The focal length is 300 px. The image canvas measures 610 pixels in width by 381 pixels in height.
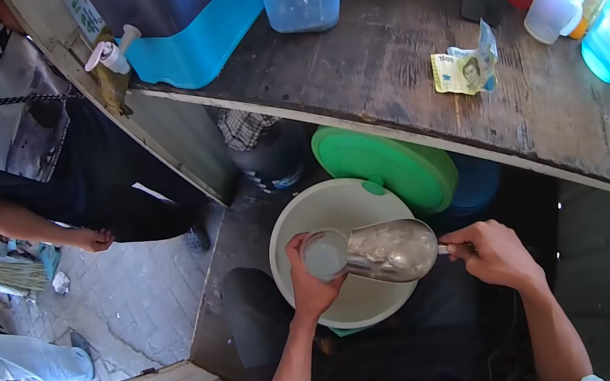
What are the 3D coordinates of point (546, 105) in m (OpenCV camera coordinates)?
(0.349, -0.119, 0.310)

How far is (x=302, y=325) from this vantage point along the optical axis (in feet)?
1.485

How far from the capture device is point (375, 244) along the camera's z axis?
0.439 meters

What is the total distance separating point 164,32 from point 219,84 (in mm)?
116

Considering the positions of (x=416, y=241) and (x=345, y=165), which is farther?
(x=345, y=165)

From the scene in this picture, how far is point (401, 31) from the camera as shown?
15.03 inches

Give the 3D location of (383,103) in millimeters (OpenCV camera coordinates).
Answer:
(95, -107, 344)

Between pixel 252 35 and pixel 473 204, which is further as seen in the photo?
pixel 473 204

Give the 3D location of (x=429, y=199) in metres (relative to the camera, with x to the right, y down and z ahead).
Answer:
(0.270, 0.023, 0.604)

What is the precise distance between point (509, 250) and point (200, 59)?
1.532 ft

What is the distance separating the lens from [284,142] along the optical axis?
940mm

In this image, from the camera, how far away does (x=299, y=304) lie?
46.4 centimetres

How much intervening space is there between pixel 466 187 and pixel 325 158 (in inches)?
16.11

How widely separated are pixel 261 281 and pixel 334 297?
220mm

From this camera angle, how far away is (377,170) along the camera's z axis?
0.633 meters

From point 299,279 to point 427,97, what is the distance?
33.4 centimetres

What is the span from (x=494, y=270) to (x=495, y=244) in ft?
0.106

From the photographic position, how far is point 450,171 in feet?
1.750

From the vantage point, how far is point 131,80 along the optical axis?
16.68 inches

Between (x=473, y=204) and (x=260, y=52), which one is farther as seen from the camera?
(x=473, y=204)

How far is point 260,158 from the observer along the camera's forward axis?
91.2 cm
